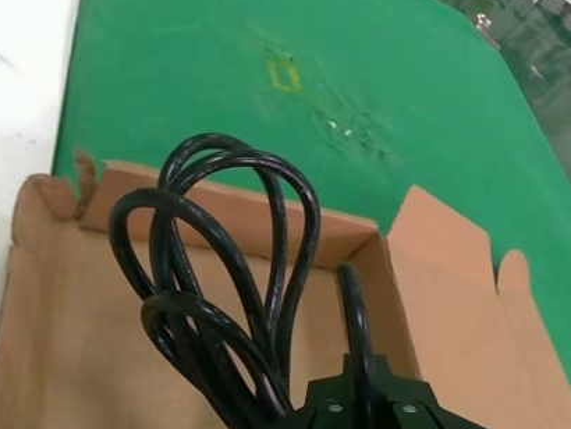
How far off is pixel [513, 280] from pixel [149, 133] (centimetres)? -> 33.9 cm
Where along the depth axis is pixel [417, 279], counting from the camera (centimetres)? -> 35.6 cm
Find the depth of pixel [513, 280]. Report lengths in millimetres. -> 486 mm
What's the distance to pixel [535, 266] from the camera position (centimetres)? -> 52.6 cm
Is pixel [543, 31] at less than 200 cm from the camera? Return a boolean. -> false
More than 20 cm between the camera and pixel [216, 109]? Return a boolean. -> true
